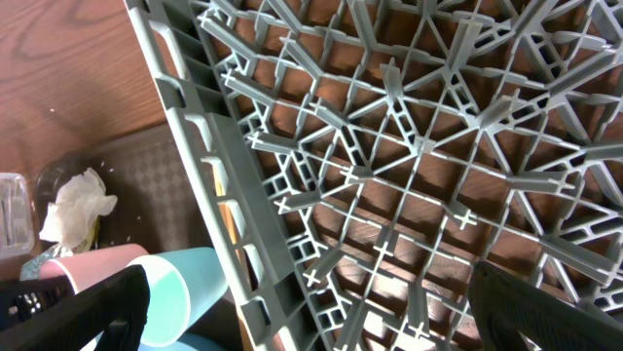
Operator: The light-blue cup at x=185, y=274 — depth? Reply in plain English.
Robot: Maybe 26.5 centimeters.
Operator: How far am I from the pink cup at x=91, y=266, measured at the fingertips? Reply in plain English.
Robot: About 30.1 centimeters straight-line.
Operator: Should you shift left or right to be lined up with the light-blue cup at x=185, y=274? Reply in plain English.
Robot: Left, I think.
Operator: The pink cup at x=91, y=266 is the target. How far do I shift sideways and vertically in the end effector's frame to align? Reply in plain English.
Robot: You'd move 21.1 centimeters left and 13.7 centimeters down.
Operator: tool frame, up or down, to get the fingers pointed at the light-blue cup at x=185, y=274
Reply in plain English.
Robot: It's down in the gripper's frame.
